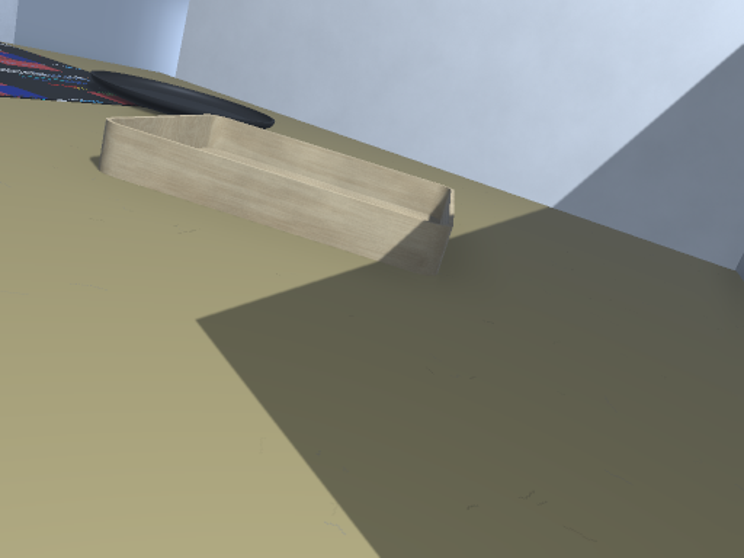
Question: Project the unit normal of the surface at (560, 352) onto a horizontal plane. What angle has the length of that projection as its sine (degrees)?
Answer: about 0 degrees

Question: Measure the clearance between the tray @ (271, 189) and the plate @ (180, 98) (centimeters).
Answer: about 9.5 cm

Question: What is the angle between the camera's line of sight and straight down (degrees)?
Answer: about 73 degrees

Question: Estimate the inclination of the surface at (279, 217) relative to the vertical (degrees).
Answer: about 0 degrees

